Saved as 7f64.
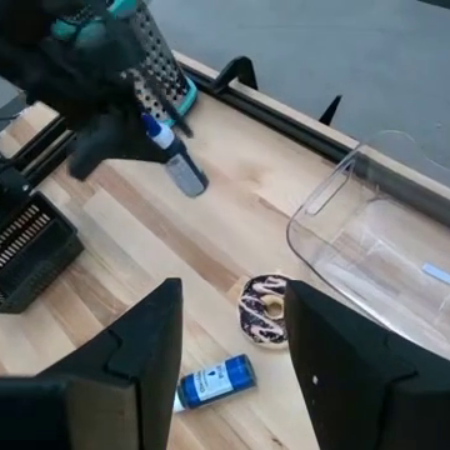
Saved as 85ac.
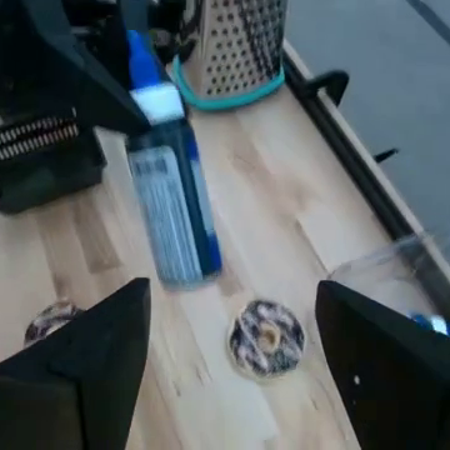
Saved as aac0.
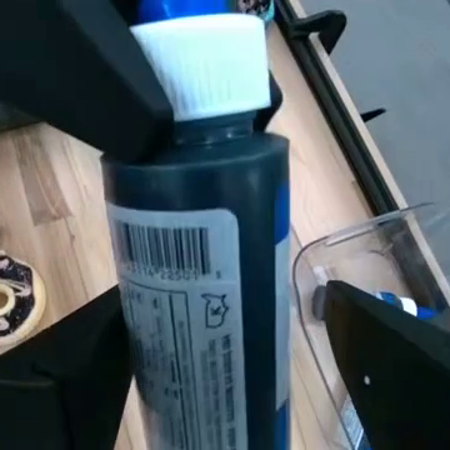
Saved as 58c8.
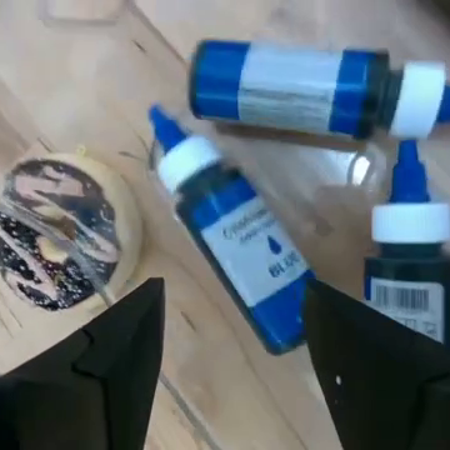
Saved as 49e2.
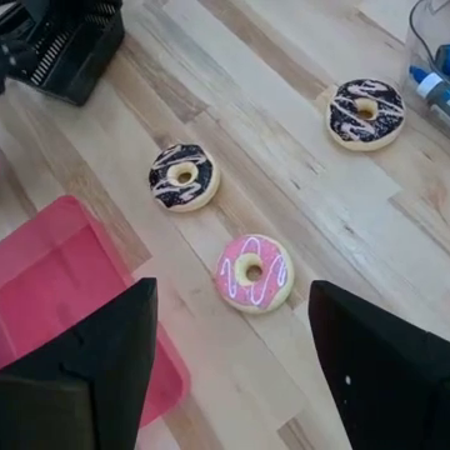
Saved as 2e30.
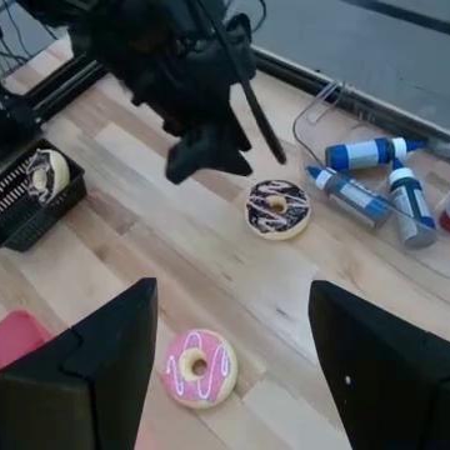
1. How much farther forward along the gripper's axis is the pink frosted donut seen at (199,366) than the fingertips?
0.265 meters
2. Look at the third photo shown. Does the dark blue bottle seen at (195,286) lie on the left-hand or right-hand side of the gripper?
left
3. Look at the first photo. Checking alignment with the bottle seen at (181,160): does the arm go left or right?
left
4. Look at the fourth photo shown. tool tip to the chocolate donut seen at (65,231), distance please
0.119 meters
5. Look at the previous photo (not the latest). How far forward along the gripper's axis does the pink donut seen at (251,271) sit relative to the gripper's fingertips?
0.293 meters
